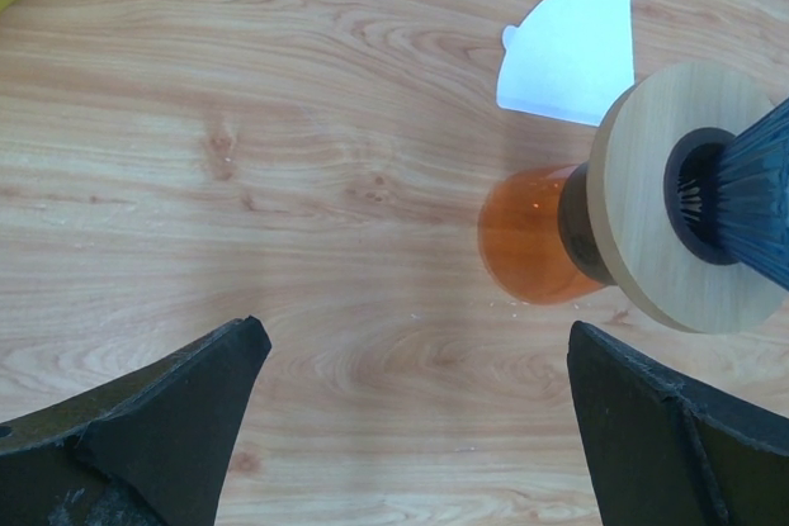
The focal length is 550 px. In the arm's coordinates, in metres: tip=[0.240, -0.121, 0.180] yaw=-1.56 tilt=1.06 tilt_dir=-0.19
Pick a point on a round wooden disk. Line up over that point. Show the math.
Round wooden disk: pixel (702, 297)
Spot straight below the gripper: (308, 335)
Error right in the image: about 0.141 m
Error up in the image: about 0.016 m
Image right, in the arm's axes = (cos(yaw), sin(yaw)) = (cos(-1.56), sin(-1.56)) = (0.011, -1.000)
Image up, in the arm's axes = (-sin(yaw), cos(yaw)) = (1.000, 0.011)
Move = error right * image right + error up * image up = 0.141 * (0.011, -1.000) + 0.016 * (1.000, 0.011) = (0.018, -0.141) m
Target = tip + move = (0.240, -0.121) + (0.018, -0.141) = (0.258, -0.262) m
Length of the move = sqrt(0.018^2 + (-0.141)^2) = 0.142 m
Lined up before moving (within 0.02 m)? 0.142 >= 0.02, so no
